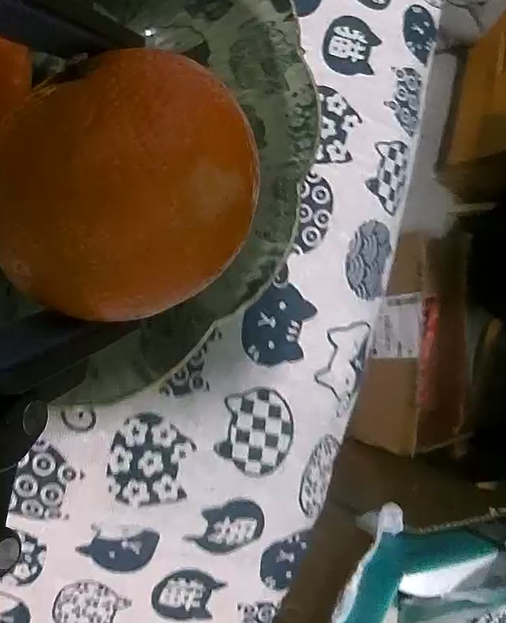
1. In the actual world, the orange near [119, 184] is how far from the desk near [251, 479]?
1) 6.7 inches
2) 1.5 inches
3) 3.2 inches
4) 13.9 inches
1)
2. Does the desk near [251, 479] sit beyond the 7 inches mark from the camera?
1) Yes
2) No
1)
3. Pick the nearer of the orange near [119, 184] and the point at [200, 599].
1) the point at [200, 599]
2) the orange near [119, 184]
2)
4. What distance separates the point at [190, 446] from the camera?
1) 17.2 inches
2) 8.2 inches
2)
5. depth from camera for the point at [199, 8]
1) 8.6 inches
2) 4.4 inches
1)
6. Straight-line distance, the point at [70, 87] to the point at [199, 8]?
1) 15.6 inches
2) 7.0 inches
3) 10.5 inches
2)
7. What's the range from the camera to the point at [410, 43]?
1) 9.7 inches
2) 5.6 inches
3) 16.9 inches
1)
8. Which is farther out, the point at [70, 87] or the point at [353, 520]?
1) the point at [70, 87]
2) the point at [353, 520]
2)
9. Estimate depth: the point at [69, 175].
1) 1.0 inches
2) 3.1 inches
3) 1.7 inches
2)
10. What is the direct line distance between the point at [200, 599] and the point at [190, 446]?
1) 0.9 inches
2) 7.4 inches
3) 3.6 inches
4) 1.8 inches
3)
